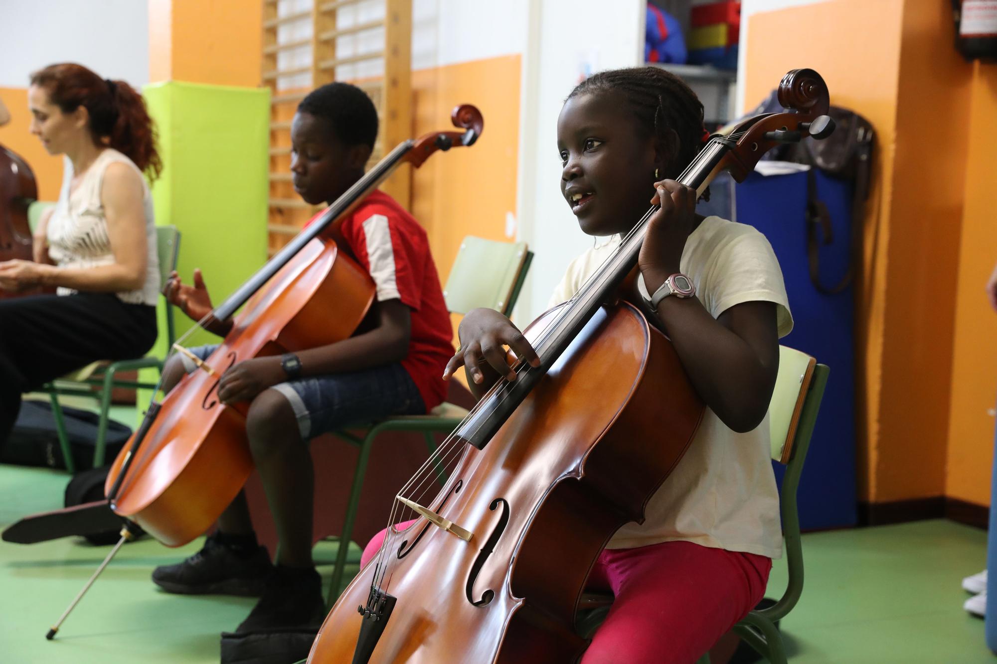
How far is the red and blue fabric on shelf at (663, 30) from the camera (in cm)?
369.3
